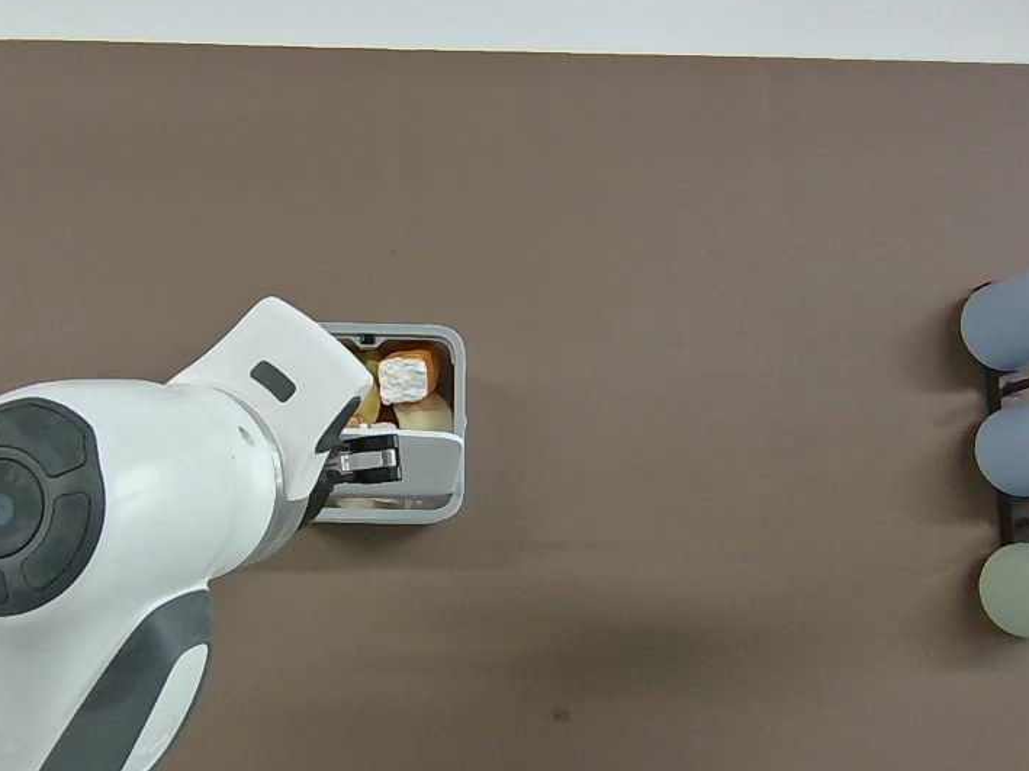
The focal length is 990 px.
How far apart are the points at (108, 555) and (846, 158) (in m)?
0.84
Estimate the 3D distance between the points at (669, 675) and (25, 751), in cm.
62.8
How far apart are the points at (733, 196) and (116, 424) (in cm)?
74.2
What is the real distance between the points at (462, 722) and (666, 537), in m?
0.24
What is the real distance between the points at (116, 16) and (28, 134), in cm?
13.9
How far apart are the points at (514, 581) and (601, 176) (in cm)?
38.1
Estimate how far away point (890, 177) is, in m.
0.92
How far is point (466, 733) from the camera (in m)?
0.85
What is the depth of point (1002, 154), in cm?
92.5
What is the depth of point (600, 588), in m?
0.86
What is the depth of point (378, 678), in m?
0.85
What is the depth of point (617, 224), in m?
0.91
